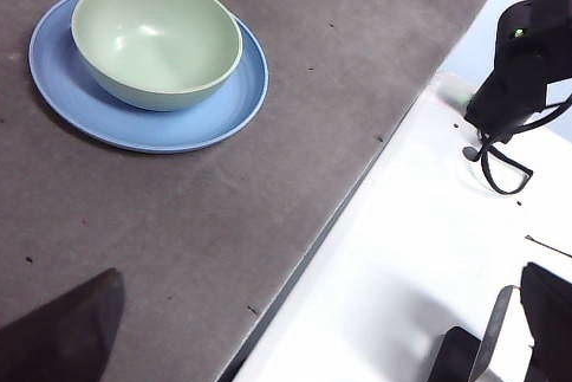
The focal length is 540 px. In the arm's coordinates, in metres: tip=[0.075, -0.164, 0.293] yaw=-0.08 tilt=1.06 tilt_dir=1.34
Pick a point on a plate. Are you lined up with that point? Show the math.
Plate: pixel (216, 109)
Spot straight below the gripper: below the picture
Offset right in the picture ≈ -0.033 m
Offset up in the picture ≈ 0.285 m
Picture right, in the arm's axes = (cos(yaw), sin(yaw)) = (cos(-0.08), sin(-0.08)) = (0.997, -0.080)
Picture up, in the arm's axes = (-sin(yaw), cos(yaw)) = (0.080, 0.997)
Move = offset right * picture right + offset up * picture up = -0.033 * (0.997, -0.080) + 0.285 * (0.080, 0.997) = (-0.010, 0.287) m
New position = tip + move = (0.075, -0.164) + (-0.010, 0.287) = (0.065, 0.123) m
Distance to move = sqrt((-0.010)^2 + 0.287^2) = 0.287 m
Lined up (within 0.02 m)? 0.287 >= 0.02, so no
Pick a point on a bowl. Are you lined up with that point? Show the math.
Bowl: pixel (156, 38)
Spot straight below the gripper: below the picture
Offset right in the picture ≈ -0.098 m
Offset up in the picture ≈ 0.350 m
Picture right, in the arm's axes = (cos(yaw), sin(yaw)) = (cos(-0.08), sin(-0.08)) = (0.997, -0.080)
Picture up, in the arm's axes = (-sin(yaw), cos(yaw)) = (0.080, 0.997)
Move = offset right * picture right + offset up * picture up = -0.098 * (0.997, -0.080) + 0.350 * (0.080, 0.997) = (-0.070, 0.357) m
New position = tip + move = (0.075, -0.164) + (-0.070, 0.357) = (0.005, 0.193) m
Distance to move = sqrt((-0.070)^2 + 0.357^2) = 0.364 m
Lined up (within 0.02 m)? 0.364 >= 0.02, so no
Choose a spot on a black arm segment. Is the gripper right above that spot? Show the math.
Black arm segment: pixel (553, 46)
Spot straight below the gripper: below the picture
Offset right in the picture ≈ 0.244 m
Offset up in the picture ≈ 0.312 m
Picture right, in the arm's axes = (cos(yaw), sin(yaw)) = (cos(-0.08), sin(-0.08)) = (0.997, -0.080)
Picture up, in the arm's axes = (-sin(yaw), cos(yaw)) = (0.080, 0.997)
Move = offset right * picture right + offset up * picture up = 0.244 * (0.997, -0.080) + 0.312 * (0.080, 0.997) = (0.268, 0.292) m
New position = tip + move = (0.075, -0.164) + (0.268, 0.292) = (0.343, 0.128) m
Distance to move = sqrt(0.268^2 + 0.292^2) = 0.396 m
Lined up (within 0.02 m)? 0.396 >= 0.02, so no
